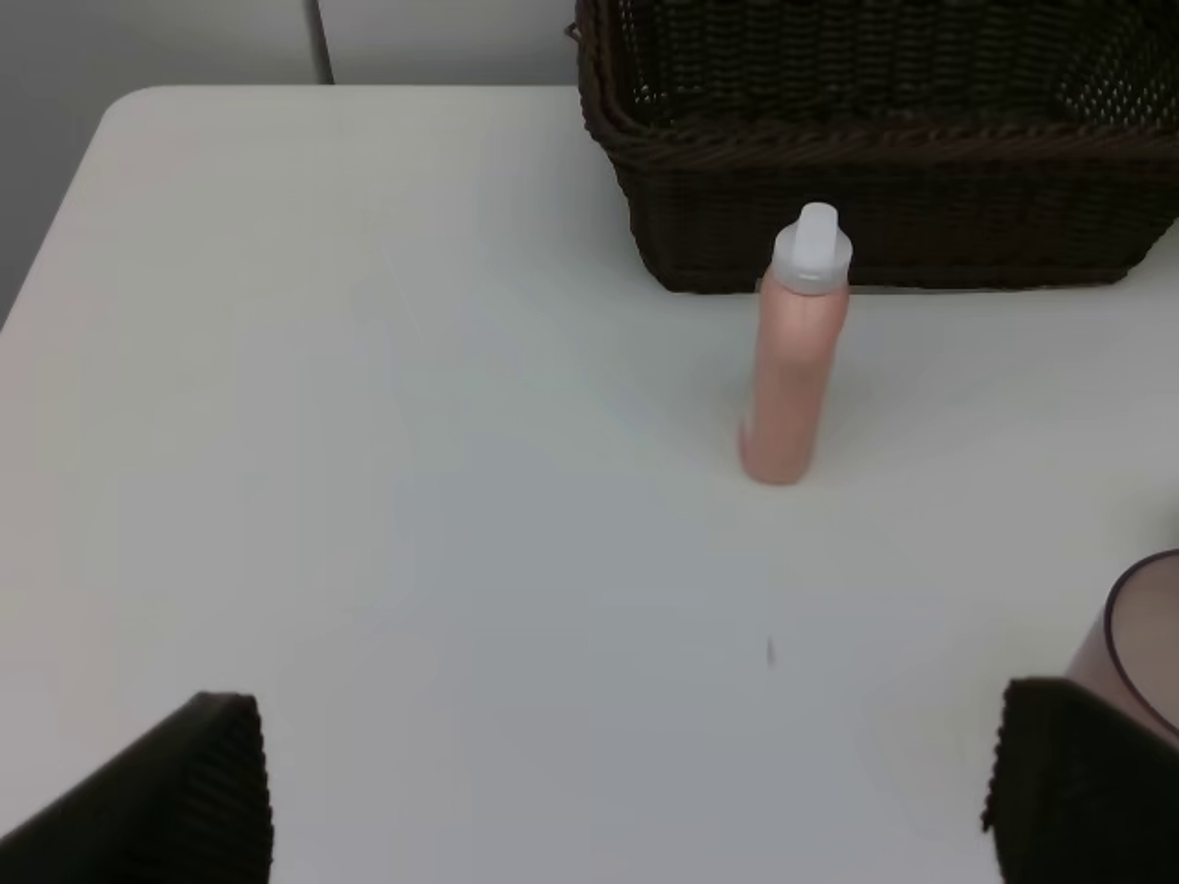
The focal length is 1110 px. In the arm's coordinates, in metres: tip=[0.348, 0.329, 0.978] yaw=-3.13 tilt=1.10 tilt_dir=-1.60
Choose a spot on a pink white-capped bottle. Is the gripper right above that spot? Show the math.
Pink white-capped bottle: at (796, 352)
Where the gripper would land: below the image
Gap right in the image ≈ 0.084 m
Gap up in the image ≈ 0.231 m
Image right, in the arm's axes = (cos(yaw), sin(yaw)) = (cos(-3.13), sin(-3.13)) = (-1.000, -0.012)
Image up, in the arm's axes = (-sin(yaw), cos(yaw)) = (0.012, -1.000)
Move = gap right × image right + gap up × image up = 0.084 × (-1.000, -0.012) + 0.231 × (0.012, -1.000) = (-0.081, -0.232) m
Target = tip + move = (0.348, 0.329) + (-0.081, -0.232) = (0.267, 0.097) m
Length of the move = √((-0.081)² + (-0.232)²) = 0.246 m
Lined up (within 0.02 m)? 0.246 ≥ 0.02, so no
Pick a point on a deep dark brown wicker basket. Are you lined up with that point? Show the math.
Deep dark brown wicker basket: at (885, 205)
Where the gripper would land: below the image
Gap right in the image ≈ 0.138 m
Gap up in the image ≈ 0.338 m
Image right, in the arm's axes = (cos(yaw), sin(yaw)) = (cos(-3.13), sin(-3.13)) = (-1.000, -0.012)
Image up, in the arm's axes = (-sin(yaw), cos(yaw)) = (0.012, -1.000)
Move = gap right × image right + gap up × image up = 0.138 × (-1.000, -0.012) + 0.338 × (0.012, -1.000) = (-0.134, -0.340) m
Target = tip + move = (0.348, 0.329) + (-0.134, -0.340) = (0.214, -0.011) m
Length of the move = √((-0.134)² + (-0.340)²) = 0.365 m
Lined up (within 0.02 m)? 0.365 ≥ 0.02, so no
